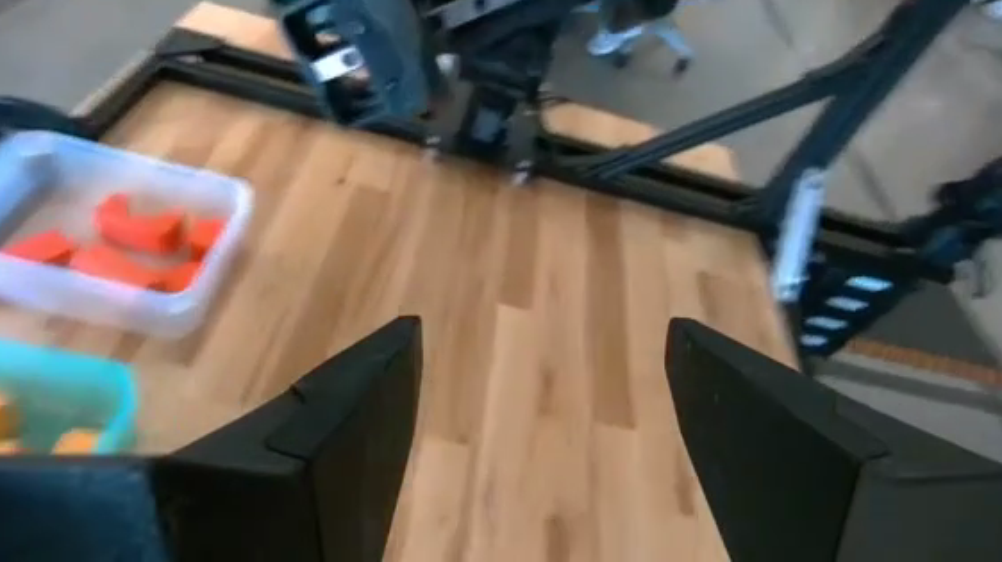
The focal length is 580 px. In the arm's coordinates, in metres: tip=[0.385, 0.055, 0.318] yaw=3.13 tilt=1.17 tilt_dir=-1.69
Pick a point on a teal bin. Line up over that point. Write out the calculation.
Teal bin: pixel (72, 389)
Where the gripper would land: below the picture
Error right in the picture ~ -0.228 m
Error up in the picture ~ 0.139 m
Picture right, in the arm's axes = (cos(yaw), sin(yaw)) = (cos(3.13), sin(3.13)) = (-1.000, 0.012)
Picture up, in the arm's axes = (-sin(yaw), cos(yaw)) = (-0.012, -1.000)
Move = error right * picture right + error up * picture up = -0.228 * (-1.000, 0.012) + 0.139 * (-0.012, -1.000) = (0.226, -0.142) m
Goal = tip + move = (0.385, 0.055) + (0.226, -0.142) = (0.611, -0.087) m
Length of the move = sqrt(0.226**2 + (-0.142)**2) = 0.267 m
Already lined up (within 0.02 m)? 0.267 >= 0.02, so no
